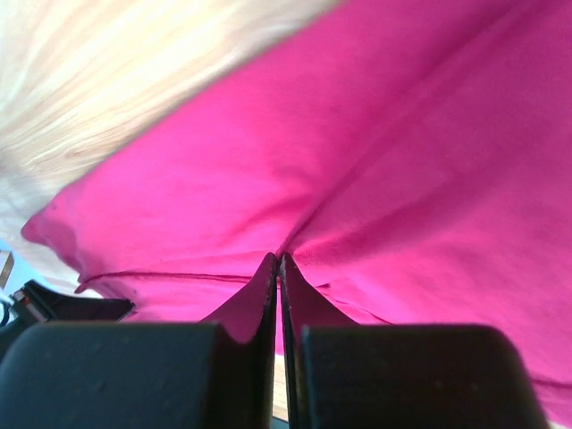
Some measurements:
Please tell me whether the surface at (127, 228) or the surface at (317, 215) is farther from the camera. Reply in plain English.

It's the surface at (127, 228).

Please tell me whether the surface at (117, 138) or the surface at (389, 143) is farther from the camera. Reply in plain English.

It's the surface at (117, 138).

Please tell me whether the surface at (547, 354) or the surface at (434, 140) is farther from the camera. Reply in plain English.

It's the surface at (547, 354).

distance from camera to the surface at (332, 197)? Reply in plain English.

That's 163 mm.

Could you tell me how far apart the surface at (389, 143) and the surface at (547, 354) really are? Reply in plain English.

Approximately 120 mm.

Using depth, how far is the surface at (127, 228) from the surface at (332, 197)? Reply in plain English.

Somewhere around 204 mm.

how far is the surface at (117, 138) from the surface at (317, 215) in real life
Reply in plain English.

It's about 149 mm.

